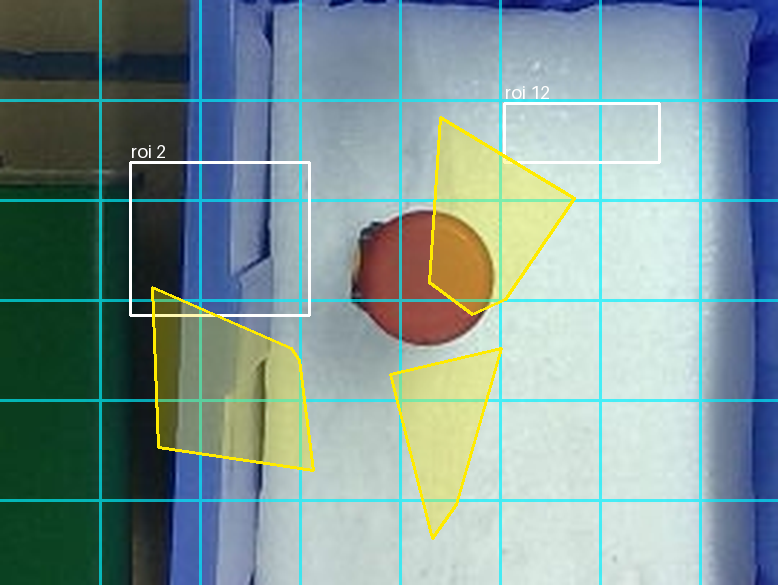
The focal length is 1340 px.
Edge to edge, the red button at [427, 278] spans 40 mm.
